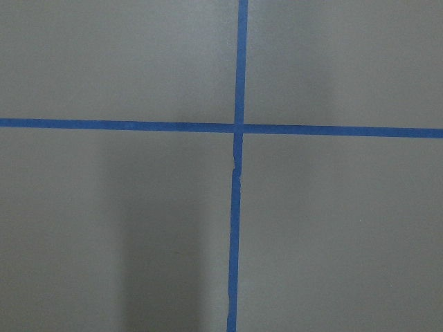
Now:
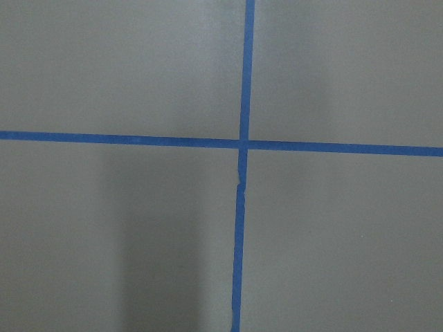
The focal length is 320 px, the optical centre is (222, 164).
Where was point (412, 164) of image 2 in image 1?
[413, 146]
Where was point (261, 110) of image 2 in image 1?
[257, 93]
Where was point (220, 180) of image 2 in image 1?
[215, 165]
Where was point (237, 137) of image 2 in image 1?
[232, 121]
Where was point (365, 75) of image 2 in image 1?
[363, 55]
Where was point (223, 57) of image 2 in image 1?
[217, 39]
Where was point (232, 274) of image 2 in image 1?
[229, 260]
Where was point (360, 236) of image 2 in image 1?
[359, 221]
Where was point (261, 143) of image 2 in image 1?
[256, 127]
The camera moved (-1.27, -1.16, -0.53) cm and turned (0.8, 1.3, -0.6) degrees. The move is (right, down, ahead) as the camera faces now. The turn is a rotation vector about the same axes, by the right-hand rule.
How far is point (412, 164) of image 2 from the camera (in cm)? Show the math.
In image 1: (413, 146)
Lens distortion: small
With the camera's turn undone = (413, 146) rotated by (-0.8, -1.3, 0.6) degrees = (403, 153)
Disparity in y = 153 − 164 = -11 px
Pixels from centre = 153 − 164 = -11 px
Depth = (focal length × move down − pixels from centre × move ahead) ÷ disparity = (320 × (-1.16) − (-11) × (-0.53)) ÷ (-11) = (-371.2 − 5.83) ÷ (-11) = -377.03 ÷ (-11) = 34.3 cm
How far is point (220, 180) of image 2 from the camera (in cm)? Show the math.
In image 1: (215, 165)
Lens distortion: small
With the camera's turn undone = (215, 165) rotated by (-0.8, -1.3, 0.6) degrees = (208, 169)
Disparity in x = 208 − 220 = -12 px
Pixels from centre = 208 − 222 = -14 px
Depth = (focal length × move right − pixels from centre × move ahead) ÷ disparity = (320 × (-1.27) − (-14) × (-0.53)) ÷ (-12) = (-406.4 − 7.42) ÷ (-12) = -413.82 ÷ (-12) = 34.5 cm
